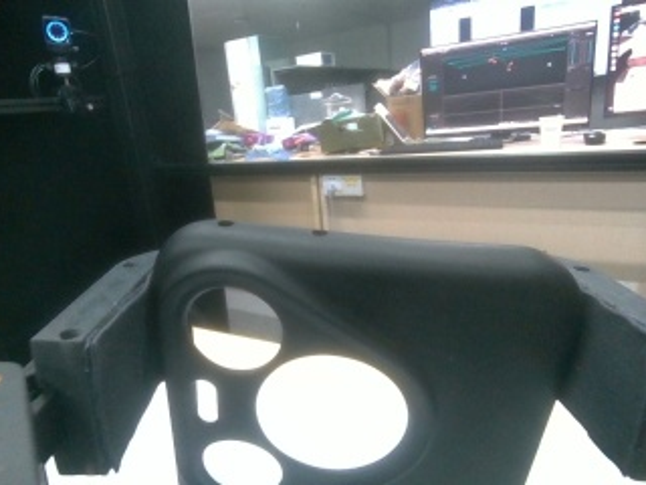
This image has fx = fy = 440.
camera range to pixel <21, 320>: 1.23 meters
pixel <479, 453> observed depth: 0.09 meters
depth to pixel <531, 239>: 1.53 meters
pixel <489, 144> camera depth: 1.62 meters
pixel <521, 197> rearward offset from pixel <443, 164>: 0.43 meters
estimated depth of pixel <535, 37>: 1.63 meters
